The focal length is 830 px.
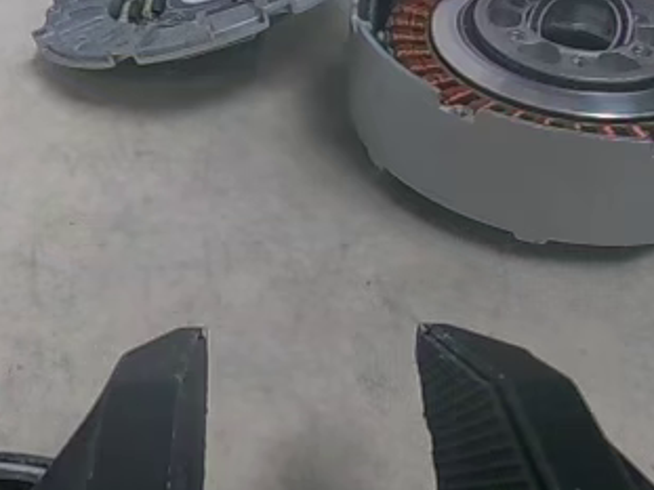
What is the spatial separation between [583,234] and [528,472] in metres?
0.083

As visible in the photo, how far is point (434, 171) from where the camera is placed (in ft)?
0.499

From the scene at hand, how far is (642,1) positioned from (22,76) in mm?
133

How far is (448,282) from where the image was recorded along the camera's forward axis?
0.482 feet

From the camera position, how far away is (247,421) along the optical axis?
0.124 meters

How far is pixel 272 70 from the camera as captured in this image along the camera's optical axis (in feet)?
0.629

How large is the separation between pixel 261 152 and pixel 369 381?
0.060 m

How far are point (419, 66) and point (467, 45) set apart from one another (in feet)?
0.035

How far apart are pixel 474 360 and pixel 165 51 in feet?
0.338

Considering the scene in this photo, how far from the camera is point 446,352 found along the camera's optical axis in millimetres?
106

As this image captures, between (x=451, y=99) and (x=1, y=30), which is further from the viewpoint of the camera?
(x=1, y=30)

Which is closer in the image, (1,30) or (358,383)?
(358,383)

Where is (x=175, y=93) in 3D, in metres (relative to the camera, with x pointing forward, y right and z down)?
(0.185, -0.034, -0.034)

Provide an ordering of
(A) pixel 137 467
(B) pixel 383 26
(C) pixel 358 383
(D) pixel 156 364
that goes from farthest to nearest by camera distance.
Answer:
(B) pixel 383 26, (C) pixel 358 383, (D) pixel 156 364, (A) pixel 137 467

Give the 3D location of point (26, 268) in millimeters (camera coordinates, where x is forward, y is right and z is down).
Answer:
(145, -54, 4)

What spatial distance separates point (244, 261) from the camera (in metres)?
0.148

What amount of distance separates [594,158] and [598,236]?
0.016 meters

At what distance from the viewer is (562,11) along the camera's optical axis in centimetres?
16.8

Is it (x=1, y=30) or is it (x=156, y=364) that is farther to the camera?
(x=1, y=30)

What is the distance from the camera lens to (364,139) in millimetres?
166

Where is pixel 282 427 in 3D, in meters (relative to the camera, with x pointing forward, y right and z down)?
(0.123, -0.007, 0.028)

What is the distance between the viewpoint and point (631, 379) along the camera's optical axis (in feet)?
0.438

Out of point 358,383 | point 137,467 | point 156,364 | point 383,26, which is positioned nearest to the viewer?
point 137,467
